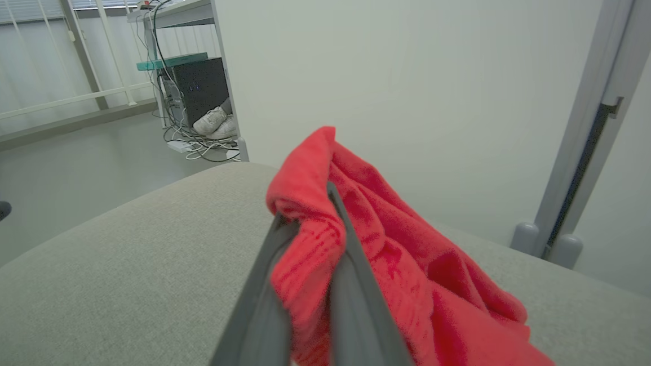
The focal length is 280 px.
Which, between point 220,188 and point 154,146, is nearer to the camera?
point 220,188

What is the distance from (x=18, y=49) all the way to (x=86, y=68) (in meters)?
0.454

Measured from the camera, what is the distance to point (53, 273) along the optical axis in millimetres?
330

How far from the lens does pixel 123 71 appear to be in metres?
2.402

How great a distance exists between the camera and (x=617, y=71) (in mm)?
391

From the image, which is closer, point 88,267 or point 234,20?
point 88,267

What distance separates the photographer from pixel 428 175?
25.50 inches

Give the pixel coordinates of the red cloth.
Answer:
(319, 245)

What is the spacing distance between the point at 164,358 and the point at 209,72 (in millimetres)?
2114

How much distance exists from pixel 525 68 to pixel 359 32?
13.18 inches

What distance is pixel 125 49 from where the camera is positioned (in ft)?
7.719

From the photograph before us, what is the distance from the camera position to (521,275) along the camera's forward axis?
30.1 centimetres

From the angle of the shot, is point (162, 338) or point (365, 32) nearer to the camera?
point (162, 338)

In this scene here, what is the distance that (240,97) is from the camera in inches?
39.19

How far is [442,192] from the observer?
2.113ft

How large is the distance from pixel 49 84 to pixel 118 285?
287.4 cm

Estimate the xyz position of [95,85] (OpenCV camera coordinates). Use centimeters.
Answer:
(-207.2, -87.5, 228.8)

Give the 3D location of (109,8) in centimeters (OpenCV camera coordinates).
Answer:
(-185.0, -149.6, 213.1)
